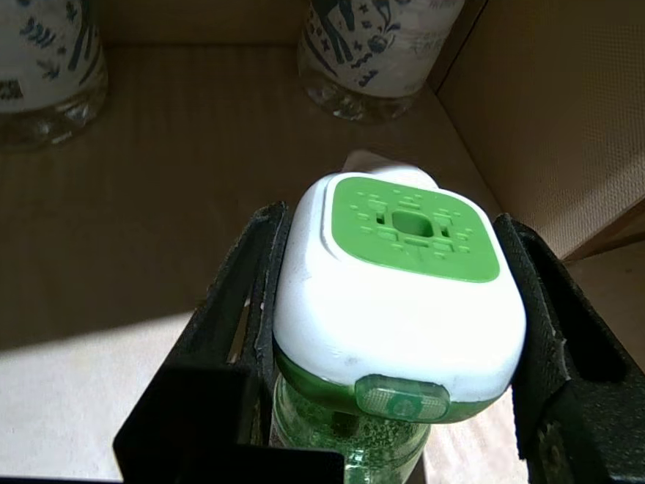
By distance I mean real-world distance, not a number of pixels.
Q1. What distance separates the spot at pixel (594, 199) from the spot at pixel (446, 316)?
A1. Between the spot at pixel (594, 199) and the spot at pixel (446, 316), the distance is 15.0 centimetres.

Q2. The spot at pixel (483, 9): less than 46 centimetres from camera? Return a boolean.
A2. True

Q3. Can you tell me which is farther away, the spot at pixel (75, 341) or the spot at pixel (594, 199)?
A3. Depth comparison of the spot at pixel (75, 341) and the spot at pixel (594, 199): the farther is the spot at pixel (594, 199).

